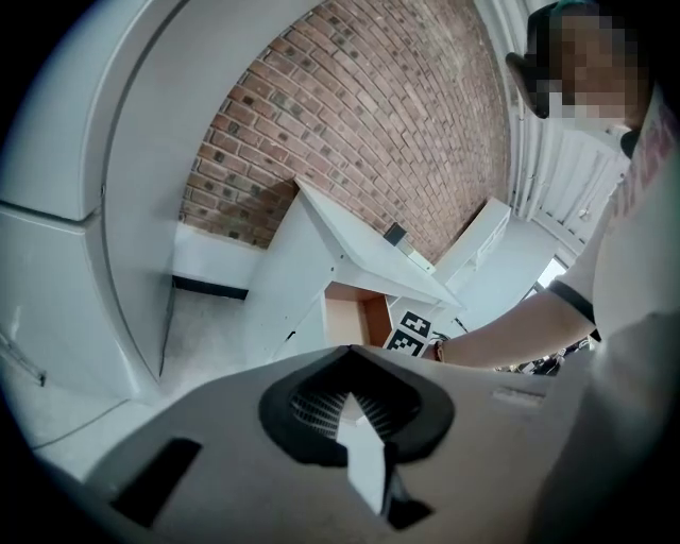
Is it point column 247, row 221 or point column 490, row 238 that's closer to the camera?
point column 247, row 221

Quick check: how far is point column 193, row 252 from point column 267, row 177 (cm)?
around 47.9 centimeters

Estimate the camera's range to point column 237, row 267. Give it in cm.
around 74.1 centimeters

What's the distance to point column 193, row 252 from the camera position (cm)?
around 58.5 centimeters

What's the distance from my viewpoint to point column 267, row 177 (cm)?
around 58.5 centimeters

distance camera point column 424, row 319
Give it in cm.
around 26.8 centimeters

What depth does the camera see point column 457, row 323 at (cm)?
around 145.0 centimeters

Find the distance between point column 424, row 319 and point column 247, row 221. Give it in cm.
around 77.1 centimeters

